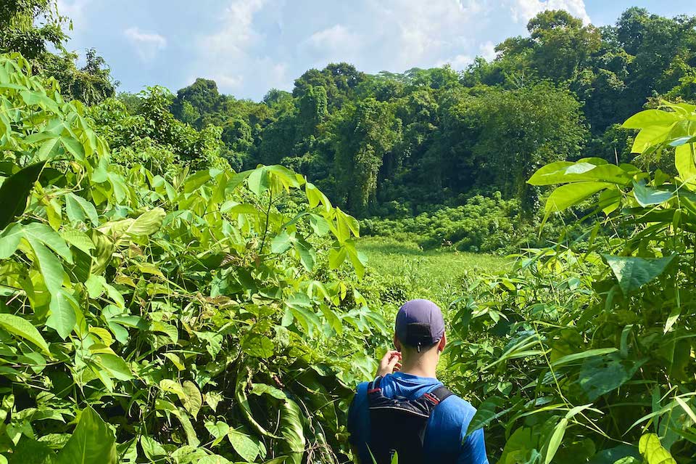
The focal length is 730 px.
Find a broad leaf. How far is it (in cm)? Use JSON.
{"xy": [636, 270], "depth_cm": 166.0}
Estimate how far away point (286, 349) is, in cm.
254.6
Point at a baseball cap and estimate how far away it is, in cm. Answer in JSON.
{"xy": [420, 323], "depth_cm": 263.7}
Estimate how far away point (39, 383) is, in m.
2.011
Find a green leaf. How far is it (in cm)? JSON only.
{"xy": [578, 173], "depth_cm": 176.5}
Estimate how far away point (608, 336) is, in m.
1.814
